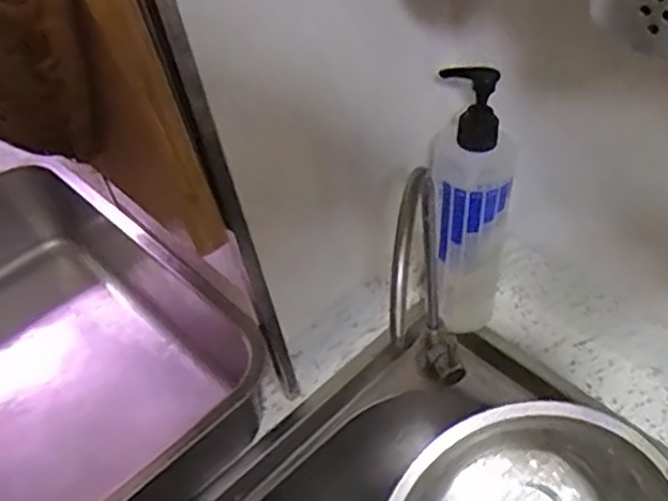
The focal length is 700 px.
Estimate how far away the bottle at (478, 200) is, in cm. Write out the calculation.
Endpoints: (472, 66), (472, 332)
True size ≈ 21.8 cm
Size in the image = 332 − 66 = 266 px
Distance = focal length × true size ÷ size in the image = 700 × 21.8 ÷ 266 = 57.4 cm
